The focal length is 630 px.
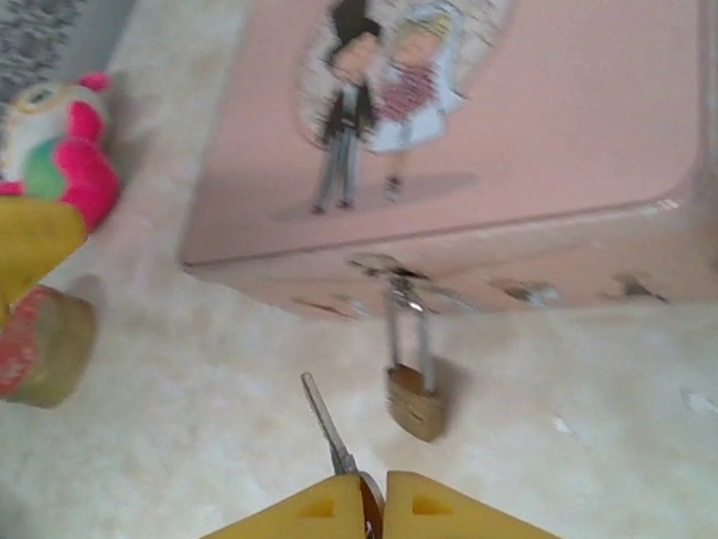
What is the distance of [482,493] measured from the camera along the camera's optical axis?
0.26 meters

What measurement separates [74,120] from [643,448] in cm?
54.8

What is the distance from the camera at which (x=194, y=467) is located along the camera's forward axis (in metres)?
0.38

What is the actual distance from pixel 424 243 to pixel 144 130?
460mm

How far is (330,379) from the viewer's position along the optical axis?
339 mm

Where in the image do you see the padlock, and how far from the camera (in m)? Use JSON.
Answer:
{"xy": [416, 403], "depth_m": 0.274}

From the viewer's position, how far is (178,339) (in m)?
0.44

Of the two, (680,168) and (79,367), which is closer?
(680,168)

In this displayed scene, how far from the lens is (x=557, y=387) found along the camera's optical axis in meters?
0.26

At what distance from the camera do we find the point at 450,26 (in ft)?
0.82

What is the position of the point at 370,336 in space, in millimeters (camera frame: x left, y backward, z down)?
(-6, -333, 35)

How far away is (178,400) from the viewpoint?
16.38 inches

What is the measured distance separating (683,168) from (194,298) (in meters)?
0.35

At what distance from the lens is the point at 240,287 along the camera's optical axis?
1.033ft

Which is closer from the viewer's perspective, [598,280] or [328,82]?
[598,280]

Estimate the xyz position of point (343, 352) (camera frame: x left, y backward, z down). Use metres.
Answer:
(0.009, -0.341, 0.045)

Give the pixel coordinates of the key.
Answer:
[327,429]

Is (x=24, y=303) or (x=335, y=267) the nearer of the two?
(x=335, y=267)

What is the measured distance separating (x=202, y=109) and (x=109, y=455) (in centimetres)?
29.0
